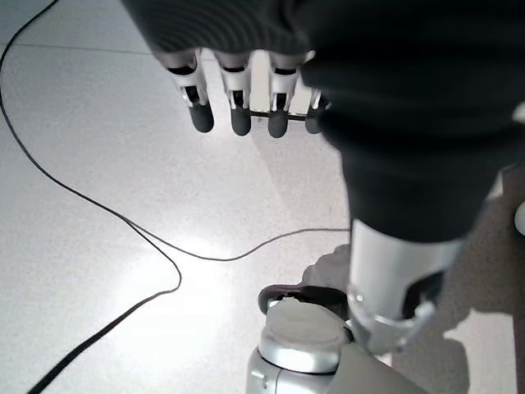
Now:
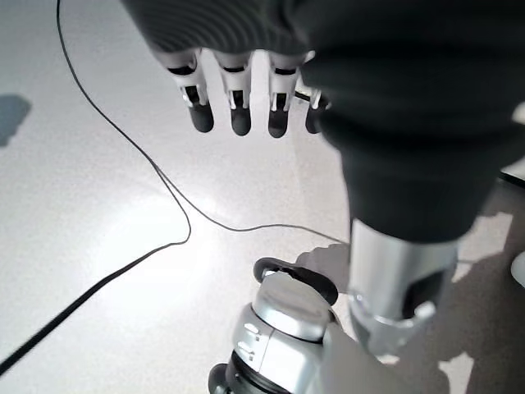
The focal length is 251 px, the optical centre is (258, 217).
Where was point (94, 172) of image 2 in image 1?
[68, 248]
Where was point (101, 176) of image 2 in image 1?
[76, 249]
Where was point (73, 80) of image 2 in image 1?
[27, 161]
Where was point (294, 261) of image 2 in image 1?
[299, 281]
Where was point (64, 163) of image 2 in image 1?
[35, 247]
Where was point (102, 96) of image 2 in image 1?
[60, 168]
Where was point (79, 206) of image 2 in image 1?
[59, 288]
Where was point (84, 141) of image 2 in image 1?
[50, 219]
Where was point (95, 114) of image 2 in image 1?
[56, 188]
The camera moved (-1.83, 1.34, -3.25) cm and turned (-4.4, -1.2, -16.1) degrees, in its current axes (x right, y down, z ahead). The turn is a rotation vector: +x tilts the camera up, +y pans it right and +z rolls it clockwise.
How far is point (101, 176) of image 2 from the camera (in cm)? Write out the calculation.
In image 1: (76, 249)
Lens distortion: small
Corrected for the turn = (76, 249) rotated by (4.4, 1.2, 16.1) degrees = (85, 179)
Parallax in x = 85 - 101 = -16 px
Pixels from centre = 85 - 258 = -173 px
Depth = (focal length * move right - pixels from centre * move ahead) / parallax = (251 * (-1.83) - (-173) * (-3.25)) / (-16) = (-459.33 - 562.25) / (-16) = -1021.58 / (-16) = 63.8 cm
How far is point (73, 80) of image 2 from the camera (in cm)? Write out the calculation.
In image 1: (27, 161)
Lens distortion: small
Corrected for the turn = (27, 161) rotated by (4.4, 1.2, 16.1) degrees = (57, 79)
Parallax in x = 57 - 73 = -16 px
Pixels from centre = 57 - 258 = -201 px
Depth = (focal length * move right - pixels from centre * move ahead) / parallax = (251 * (-1.83) - (-201) * (-3.25)) / (-16) = (-459.33 - 653.25) / (-16) = -1112.58 / (-16) = 69.5 cm
